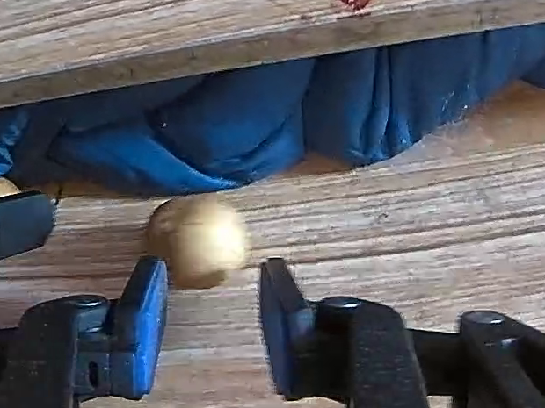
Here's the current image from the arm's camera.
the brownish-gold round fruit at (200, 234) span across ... 24 mm
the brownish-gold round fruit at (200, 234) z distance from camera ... 148 mm
